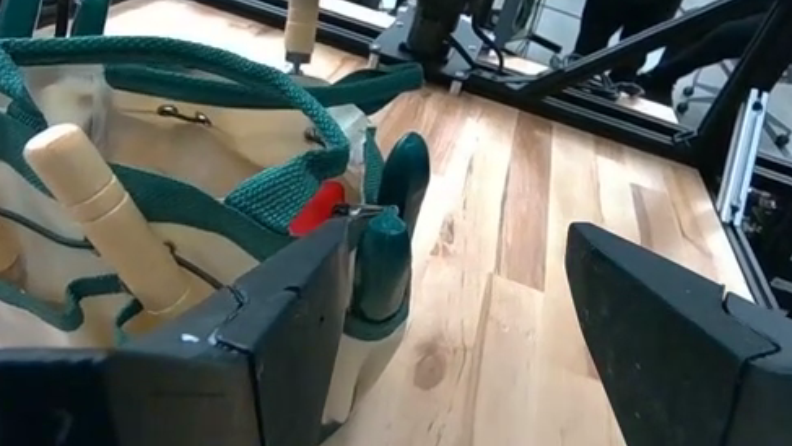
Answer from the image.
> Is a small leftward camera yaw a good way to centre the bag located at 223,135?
Yes.
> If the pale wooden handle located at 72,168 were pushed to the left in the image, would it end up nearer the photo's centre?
No.
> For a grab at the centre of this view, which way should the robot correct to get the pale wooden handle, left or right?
Left.
